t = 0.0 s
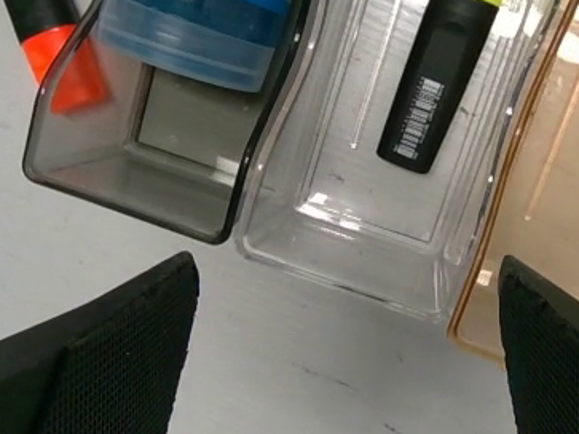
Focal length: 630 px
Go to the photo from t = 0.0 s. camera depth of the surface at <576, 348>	9 centimeters
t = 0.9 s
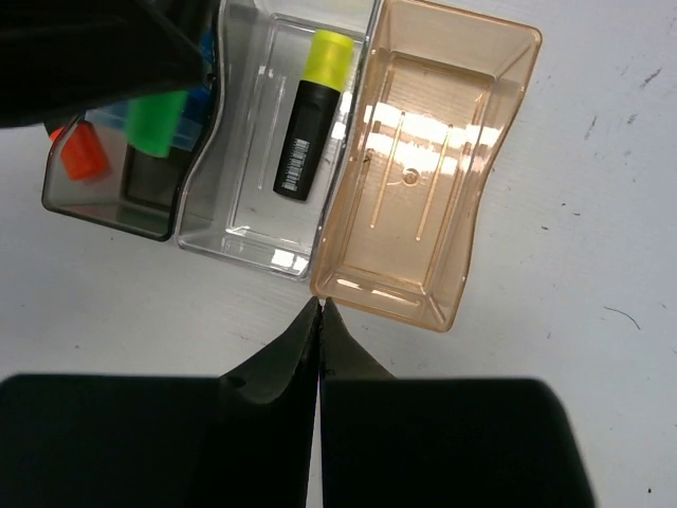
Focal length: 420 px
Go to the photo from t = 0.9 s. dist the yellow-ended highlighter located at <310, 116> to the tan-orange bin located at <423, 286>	13 centimeters
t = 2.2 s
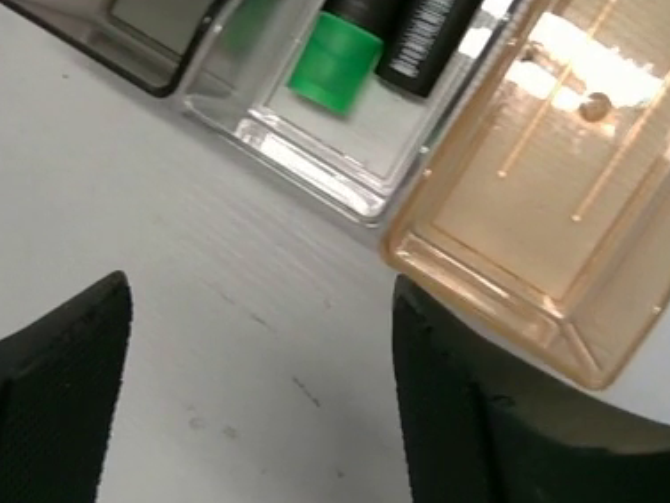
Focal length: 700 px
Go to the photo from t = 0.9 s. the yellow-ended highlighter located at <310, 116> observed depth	26 centimeters
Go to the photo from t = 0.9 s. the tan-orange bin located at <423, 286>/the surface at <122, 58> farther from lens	the tan-orange bin located at <423, 286>
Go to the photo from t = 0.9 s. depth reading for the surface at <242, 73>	28 centimeters
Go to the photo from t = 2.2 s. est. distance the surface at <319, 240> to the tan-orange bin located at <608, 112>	12 centimeters
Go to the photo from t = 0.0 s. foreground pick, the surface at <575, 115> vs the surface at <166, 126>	the surface at <575, 115>
